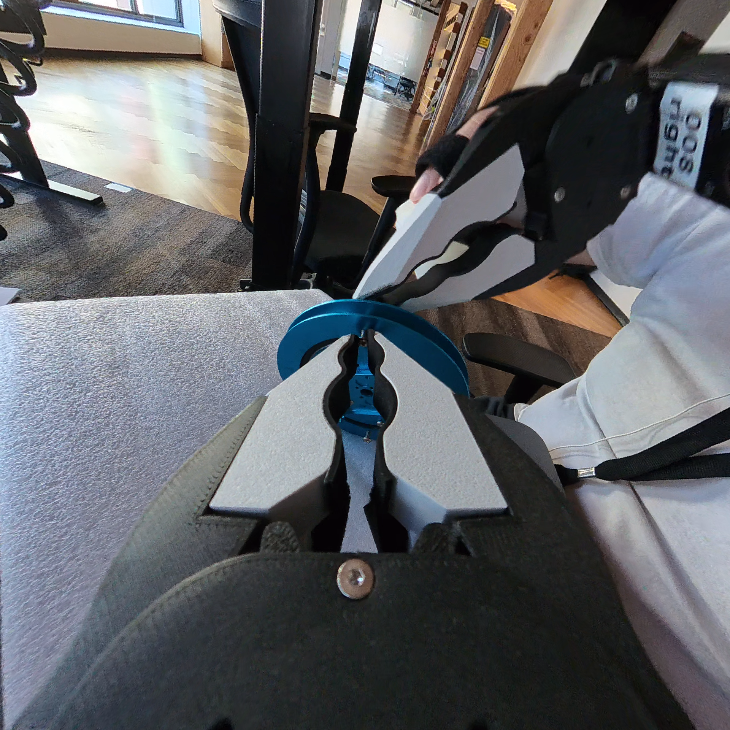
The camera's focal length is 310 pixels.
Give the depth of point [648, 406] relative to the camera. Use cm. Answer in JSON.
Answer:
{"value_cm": 26.1}
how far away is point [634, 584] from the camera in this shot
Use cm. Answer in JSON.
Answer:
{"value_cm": 22.8}
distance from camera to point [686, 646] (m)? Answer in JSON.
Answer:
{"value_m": 0.205}
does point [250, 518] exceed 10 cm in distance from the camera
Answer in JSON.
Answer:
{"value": false}
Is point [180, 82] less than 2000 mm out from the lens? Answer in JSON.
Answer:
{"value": false}
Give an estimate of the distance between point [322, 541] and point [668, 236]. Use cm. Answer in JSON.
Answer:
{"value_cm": 38.2}
